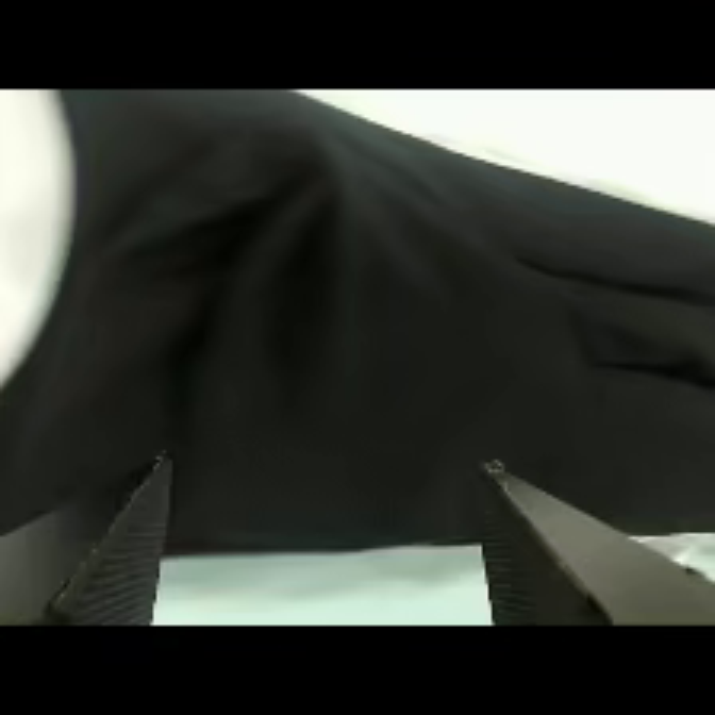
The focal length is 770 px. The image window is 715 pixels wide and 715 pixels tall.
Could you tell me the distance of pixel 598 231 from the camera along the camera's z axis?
0.370 metres

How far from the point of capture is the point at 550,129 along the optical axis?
366mm

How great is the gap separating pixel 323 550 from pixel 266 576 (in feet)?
0.085

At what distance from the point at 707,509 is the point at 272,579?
0.782 ft

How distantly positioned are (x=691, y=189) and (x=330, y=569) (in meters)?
0.277

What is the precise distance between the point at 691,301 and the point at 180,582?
0.947ft

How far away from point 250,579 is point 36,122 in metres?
0.187

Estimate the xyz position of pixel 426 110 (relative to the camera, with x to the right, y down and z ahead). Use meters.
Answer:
(0.041, -0.113, 0.334)

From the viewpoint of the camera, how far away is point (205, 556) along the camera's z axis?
297mm

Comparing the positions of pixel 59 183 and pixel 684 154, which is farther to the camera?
pixel 684 154

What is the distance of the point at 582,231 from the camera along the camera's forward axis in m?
0.366

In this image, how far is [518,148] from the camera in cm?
35.7

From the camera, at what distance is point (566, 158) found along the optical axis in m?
0.370

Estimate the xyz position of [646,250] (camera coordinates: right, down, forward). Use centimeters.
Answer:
(15.6, -5.9, 38.1)

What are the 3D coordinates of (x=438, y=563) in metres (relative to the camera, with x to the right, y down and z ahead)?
(0.047, 0.086, 0.341)

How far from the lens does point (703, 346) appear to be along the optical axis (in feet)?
1.278

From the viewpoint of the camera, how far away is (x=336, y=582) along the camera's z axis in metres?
0.321

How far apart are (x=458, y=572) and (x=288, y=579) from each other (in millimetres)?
82

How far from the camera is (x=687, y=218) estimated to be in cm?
39.8
